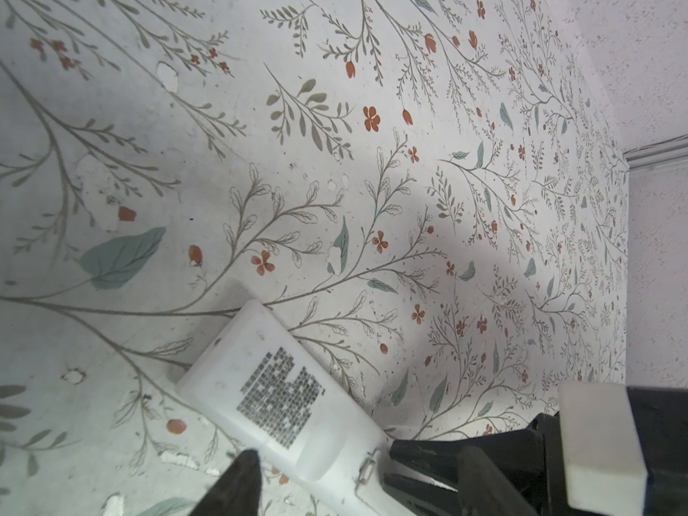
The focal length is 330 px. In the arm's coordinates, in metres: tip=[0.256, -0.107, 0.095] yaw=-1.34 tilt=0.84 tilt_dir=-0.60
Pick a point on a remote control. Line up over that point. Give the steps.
Remote control: pixel (276, 395)
Spot straight below the gripper: (253, 405)
Gap right in the image ≈ 0.011 m
Gap up in the image ≈ 0.003 m
Image right, in the arm's axes = (cos(yaw), sin(yaw)) = (cos(-1.34), sin(-1.34)) = (0.229, -0.973)
Image up, in the arm's axes = (-sin(yaw), cos(yaw)) = (0.973, 0.229)
Move = gap right × image right + gap up × image up = 0.011 × (0.229, -0.973) + 0.003 × (0.973, 0.229) = (0.005, -0.010) m
Target = tip + move = (0.256, -0.107) + (0.005, -0.010) = (0.261, -0.117) m
Length of the move = √(0.005² + (-0.010)²) = 0.011 m
Lined up before moving (within 0.02 m)? 0.011 < 0.02, so yes
